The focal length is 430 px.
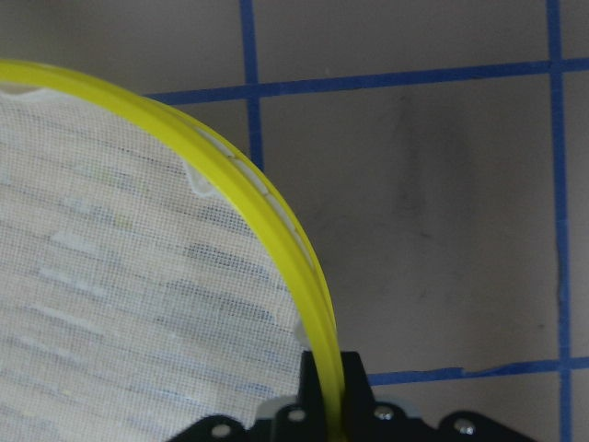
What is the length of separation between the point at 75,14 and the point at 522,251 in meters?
0.392

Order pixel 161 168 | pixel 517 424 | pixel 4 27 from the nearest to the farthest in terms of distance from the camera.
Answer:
pixel 161 168, pixel 4 27, pixel 517 424

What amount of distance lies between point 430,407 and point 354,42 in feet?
0.970

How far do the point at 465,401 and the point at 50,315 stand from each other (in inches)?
12.43

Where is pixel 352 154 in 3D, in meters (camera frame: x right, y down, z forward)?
(0.041, -0.050, 0.330)

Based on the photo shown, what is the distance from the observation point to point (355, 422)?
112 mm

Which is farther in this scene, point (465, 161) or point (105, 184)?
point (465, 161)

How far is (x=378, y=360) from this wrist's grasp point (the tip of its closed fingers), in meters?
0.198

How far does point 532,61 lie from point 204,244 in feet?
0.997

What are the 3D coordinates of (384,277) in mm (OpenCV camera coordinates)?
(67, 47, 338)

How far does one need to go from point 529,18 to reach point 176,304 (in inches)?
13.08

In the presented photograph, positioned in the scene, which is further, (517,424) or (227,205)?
(517,424)

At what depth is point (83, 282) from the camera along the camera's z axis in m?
0.156

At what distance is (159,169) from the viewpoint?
0.481 feet

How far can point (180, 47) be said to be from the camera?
0.325 m

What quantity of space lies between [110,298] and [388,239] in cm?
22.7

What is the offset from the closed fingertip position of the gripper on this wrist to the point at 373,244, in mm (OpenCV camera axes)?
(47, -39, 176)

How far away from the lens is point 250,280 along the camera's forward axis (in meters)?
0.149

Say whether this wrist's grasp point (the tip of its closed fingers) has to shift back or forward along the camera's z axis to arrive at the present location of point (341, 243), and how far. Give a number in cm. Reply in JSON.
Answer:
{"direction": "forward", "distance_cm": 17.6}

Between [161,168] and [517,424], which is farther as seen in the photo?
[517,424]

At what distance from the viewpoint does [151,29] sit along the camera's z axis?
12.74 inches

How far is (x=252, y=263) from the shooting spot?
14.9 cm

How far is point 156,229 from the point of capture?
151 millimetres

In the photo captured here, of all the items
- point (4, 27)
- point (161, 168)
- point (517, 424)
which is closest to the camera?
point (161, 168)

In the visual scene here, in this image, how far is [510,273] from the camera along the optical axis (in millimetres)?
337

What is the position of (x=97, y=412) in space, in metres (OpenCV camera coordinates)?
(-0.076, 0.073, 0.159)

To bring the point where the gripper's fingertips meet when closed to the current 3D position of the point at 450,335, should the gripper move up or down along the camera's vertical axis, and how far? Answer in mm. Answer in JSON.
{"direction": "down", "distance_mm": 34}
